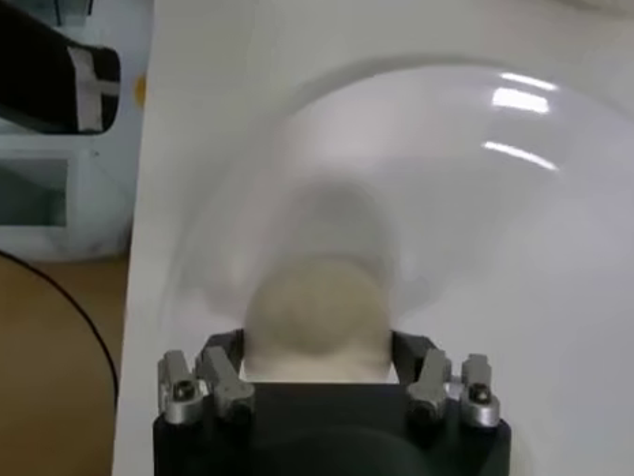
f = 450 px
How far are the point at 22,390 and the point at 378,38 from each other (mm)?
1041

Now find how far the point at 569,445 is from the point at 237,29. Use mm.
312

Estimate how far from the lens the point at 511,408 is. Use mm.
252

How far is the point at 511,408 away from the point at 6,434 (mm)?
1073

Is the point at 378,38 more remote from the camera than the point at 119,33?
nope

